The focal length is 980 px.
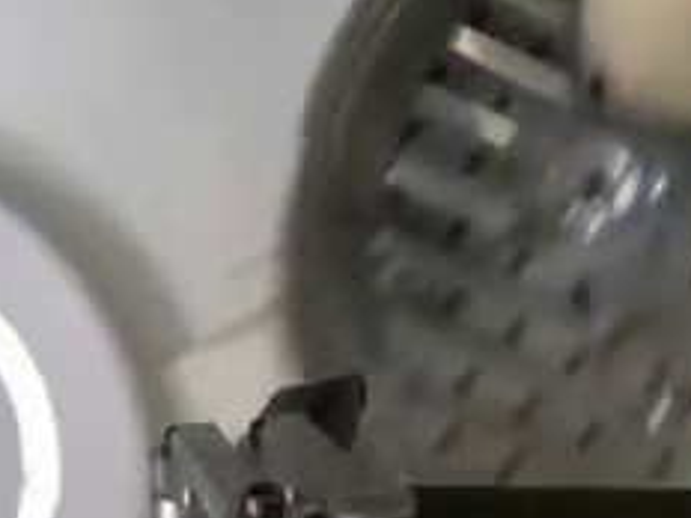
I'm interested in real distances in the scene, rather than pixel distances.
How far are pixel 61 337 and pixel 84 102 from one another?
0.111 metres

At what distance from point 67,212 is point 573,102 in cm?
26.4

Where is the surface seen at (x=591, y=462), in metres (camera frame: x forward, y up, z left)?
(0.355, -0.074, -0.090)

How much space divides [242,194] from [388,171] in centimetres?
15.4

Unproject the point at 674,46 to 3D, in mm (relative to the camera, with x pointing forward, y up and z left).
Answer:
(320, 73, -114)

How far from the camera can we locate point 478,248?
0.349 m

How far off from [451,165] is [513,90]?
35 millimetres

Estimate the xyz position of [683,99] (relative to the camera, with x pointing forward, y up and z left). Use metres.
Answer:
(0.327, 0.056, -0.119)

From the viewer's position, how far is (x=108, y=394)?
1.602 feet

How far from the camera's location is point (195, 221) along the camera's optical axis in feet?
1.607

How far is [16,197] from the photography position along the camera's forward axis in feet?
1.618

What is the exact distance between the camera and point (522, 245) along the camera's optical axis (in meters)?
0.347

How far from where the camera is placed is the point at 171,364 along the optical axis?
0.501m

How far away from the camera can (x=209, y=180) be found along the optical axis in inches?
19.15

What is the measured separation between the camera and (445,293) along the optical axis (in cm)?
35.1

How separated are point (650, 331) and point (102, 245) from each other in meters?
0.271

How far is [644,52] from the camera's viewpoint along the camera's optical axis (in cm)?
32.4
